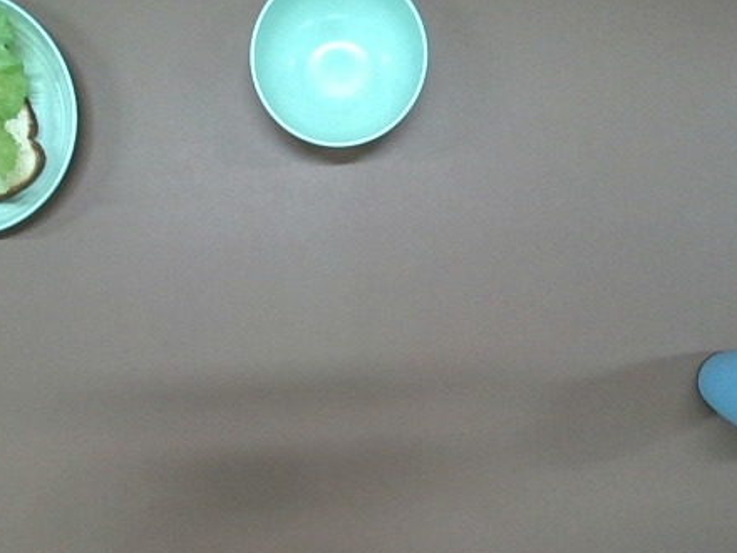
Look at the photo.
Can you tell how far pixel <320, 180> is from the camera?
56.4 centimetres.
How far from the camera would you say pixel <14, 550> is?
55.1 centimetres.
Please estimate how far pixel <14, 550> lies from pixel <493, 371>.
46.9 centimetres.
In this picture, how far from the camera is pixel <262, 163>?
55.8 centimetres.
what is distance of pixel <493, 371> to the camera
58.8 centimetres.
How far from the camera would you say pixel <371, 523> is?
58.4 centimetres.
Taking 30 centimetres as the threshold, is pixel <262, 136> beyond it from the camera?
Yes.
